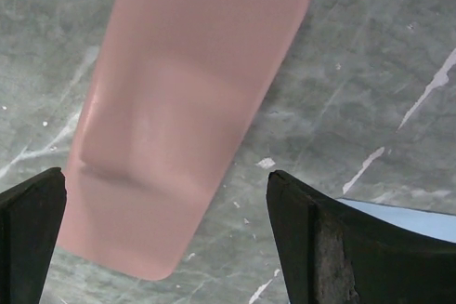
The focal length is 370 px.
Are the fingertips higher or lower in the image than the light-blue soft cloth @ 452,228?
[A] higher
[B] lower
A
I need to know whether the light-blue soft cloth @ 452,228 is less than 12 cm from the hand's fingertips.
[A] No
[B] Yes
A
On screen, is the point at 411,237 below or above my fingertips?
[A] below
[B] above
A
